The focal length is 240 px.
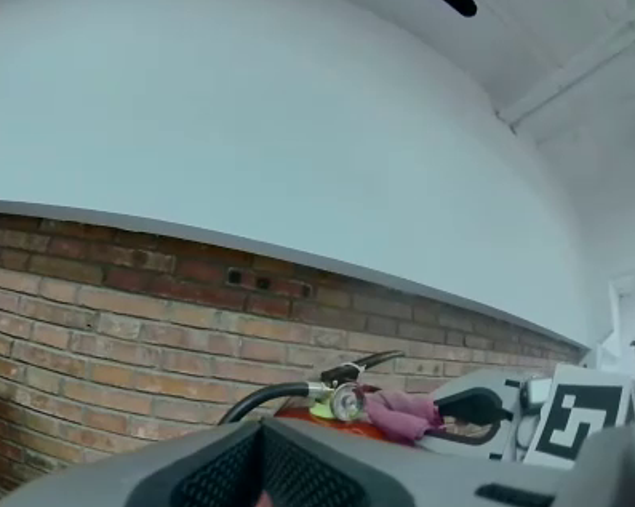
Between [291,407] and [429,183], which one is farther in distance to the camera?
[429,183]

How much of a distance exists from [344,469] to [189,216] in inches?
19.09

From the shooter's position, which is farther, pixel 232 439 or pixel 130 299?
pixel 130 299

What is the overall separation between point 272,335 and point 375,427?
40.9 centimetres

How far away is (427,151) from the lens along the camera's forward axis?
0.837m

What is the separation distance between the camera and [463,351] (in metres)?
0.878

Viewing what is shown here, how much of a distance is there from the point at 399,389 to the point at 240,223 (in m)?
0.686

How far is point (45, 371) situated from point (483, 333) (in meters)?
1.539

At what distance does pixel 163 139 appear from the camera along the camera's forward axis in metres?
0.456

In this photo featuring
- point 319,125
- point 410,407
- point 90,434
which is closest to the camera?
point 410,407

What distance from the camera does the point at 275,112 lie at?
0.600m

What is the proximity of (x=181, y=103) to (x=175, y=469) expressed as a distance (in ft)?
2.267

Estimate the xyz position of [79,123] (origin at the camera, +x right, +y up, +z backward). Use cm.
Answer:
(-52.6, 34.5, -37.9)

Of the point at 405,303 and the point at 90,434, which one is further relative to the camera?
the point at 405,303

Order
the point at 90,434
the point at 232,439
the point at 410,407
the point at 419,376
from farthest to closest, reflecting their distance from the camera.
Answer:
1. the point at 419,376
2. the point at 90,434
3. the point at 410,407
4. the point at 232,439

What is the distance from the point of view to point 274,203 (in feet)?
1.717

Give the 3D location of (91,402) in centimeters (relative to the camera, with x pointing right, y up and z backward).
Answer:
(-51.6, -33.5, -33.4)

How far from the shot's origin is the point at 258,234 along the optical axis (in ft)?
1.609

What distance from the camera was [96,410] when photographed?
0.333 meters

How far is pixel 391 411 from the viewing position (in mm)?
220

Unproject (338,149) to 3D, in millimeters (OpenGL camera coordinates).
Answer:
(61, 276, -649)

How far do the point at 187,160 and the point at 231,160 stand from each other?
94 millimetres

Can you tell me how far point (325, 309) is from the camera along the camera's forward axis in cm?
66.8
